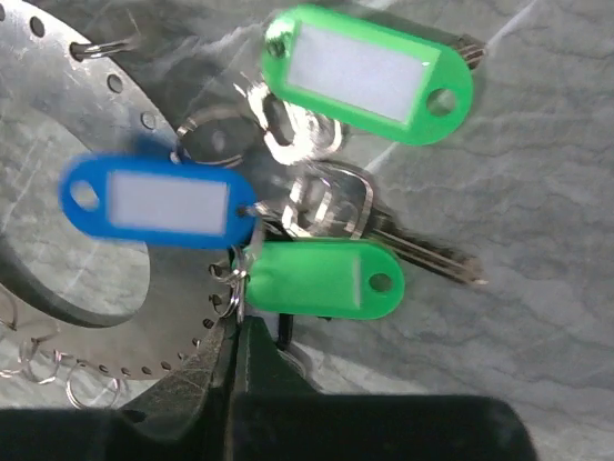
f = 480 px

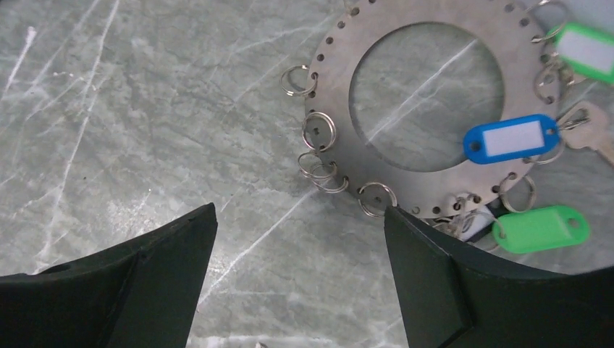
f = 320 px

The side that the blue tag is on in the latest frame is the right.
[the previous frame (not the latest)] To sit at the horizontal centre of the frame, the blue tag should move right.
